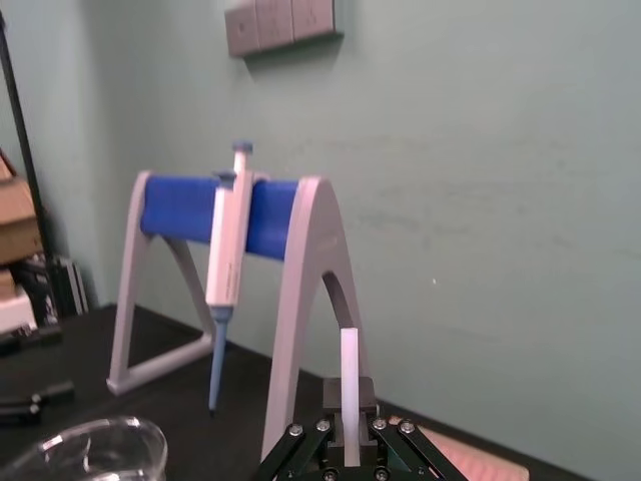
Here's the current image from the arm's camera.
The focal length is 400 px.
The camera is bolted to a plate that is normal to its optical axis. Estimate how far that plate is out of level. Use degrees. 76
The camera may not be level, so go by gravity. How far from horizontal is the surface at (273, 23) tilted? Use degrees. 90
